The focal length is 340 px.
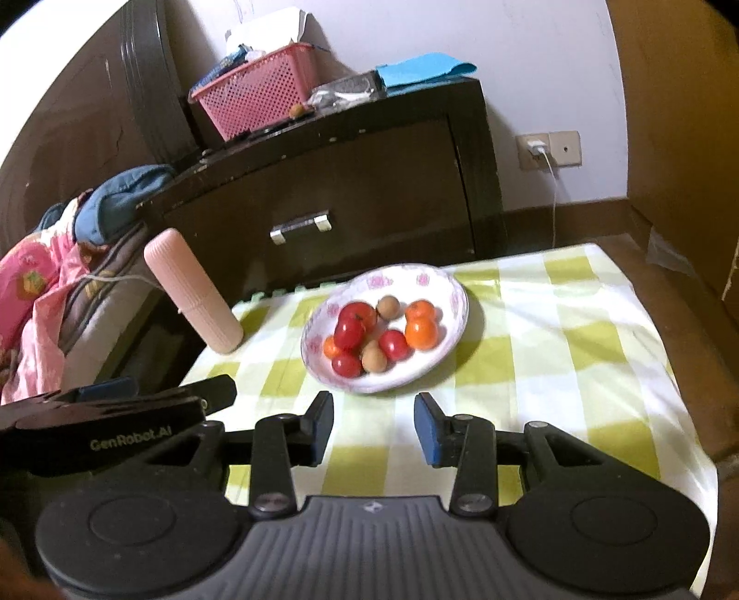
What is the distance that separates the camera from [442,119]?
0.354 meters

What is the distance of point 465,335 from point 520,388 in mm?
90

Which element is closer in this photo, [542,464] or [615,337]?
[542,464]

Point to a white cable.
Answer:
[554,203]

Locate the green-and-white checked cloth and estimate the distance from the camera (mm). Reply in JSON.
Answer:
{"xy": [564, 333], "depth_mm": 296}

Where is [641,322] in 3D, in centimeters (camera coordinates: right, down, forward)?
(26.4, 0.1, 26.2)

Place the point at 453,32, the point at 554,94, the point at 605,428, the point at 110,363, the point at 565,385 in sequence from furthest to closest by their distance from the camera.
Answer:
the point at 554,94, the point at 453,32, the point at 110,363, the point at 565,385, the point at 605,428

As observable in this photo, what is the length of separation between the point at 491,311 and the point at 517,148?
0.588 meters

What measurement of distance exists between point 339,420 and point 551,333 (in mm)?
224

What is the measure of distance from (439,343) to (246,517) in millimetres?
302

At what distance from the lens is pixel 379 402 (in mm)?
326

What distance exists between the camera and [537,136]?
2.219 ft

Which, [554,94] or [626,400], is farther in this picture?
[554,94]

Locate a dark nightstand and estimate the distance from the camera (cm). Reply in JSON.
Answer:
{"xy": [351, 185], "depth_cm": 42.8}

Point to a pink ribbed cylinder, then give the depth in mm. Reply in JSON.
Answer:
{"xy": [194, 291], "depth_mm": 401}

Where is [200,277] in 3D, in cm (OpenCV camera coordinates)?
(-22.3, -5.7, 40.8)

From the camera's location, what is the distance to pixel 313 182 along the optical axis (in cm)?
42.9

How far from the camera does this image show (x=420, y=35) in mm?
560

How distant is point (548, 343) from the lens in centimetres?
29.8

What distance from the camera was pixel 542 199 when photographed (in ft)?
2.579

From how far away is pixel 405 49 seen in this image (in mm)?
588
